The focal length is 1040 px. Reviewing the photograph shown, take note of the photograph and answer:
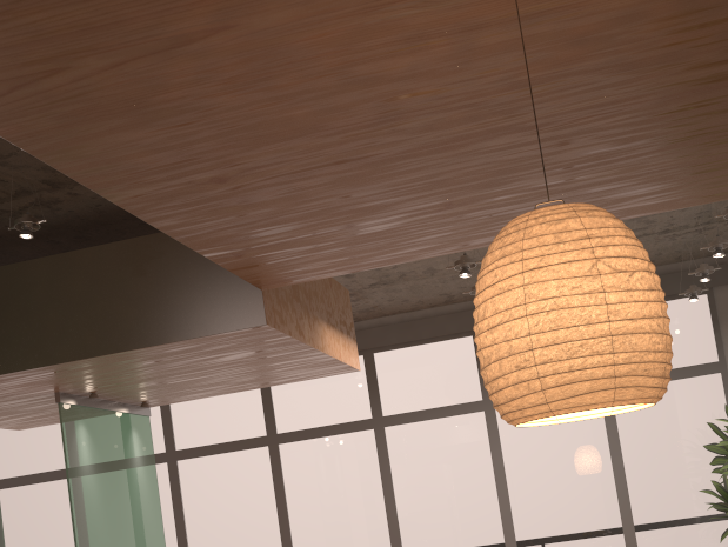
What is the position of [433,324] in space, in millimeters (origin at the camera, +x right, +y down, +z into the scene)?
(628, 460, 9429)

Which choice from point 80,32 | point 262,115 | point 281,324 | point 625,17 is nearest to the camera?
point 80,32

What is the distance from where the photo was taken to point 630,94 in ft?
11.0

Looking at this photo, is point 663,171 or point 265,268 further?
point 265,268

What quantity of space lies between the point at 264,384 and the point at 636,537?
3734 mm

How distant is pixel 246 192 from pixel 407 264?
13.4 feet

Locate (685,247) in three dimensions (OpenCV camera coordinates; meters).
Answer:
(2.61, -0.20, 8.56)

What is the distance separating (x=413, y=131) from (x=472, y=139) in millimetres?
254

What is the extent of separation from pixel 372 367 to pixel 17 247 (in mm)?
4225

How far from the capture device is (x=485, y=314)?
2189 mm

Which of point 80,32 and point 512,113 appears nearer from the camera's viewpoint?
point 80,32

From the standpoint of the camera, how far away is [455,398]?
366 inches

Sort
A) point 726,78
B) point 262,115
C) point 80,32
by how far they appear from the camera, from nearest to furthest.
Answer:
point 80,32, point 262,115, point 726,78

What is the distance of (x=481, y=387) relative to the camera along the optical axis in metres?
9.25

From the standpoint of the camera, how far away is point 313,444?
9.48 metres

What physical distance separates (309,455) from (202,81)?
7.01 m

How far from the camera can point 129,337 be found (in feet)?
17.4

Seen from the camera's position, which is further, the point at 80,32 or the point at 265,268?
the point at 265,268

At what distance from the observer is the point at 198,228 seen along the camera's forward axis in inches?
159

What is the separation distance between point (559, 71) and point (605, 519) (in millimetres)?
6502

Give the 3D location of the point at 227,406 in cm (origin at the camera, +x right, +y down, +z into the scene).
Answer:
(-129, 125, 973)

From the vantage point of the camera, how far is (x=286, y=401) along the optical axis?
9626mm

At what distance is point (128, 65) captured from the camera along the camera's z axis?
265cm
